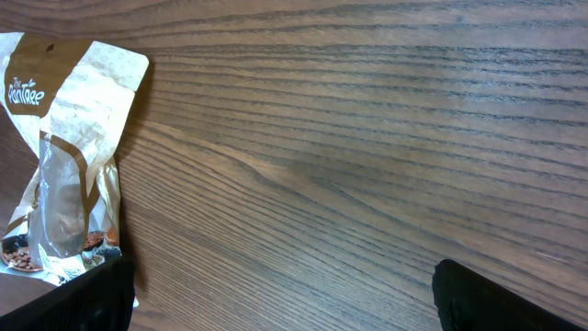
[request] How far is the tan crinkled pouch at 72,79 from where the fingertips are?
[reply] about 8.2 in
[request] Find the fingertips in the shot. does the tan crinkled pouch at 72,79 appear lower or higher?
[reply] higher
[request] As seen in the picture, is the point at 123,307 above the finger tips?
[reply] no
